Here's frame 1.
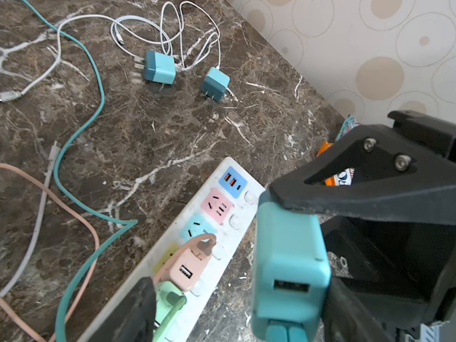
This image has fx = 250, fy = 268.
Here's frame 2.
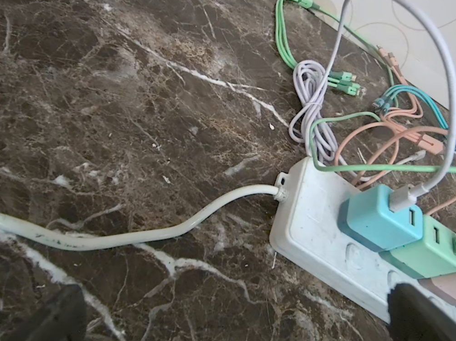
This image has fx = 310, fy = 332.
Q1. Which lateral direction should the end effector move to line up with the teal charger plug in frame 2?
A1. Right.

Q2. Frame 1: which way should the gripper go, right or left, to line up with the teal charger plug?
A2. Left.

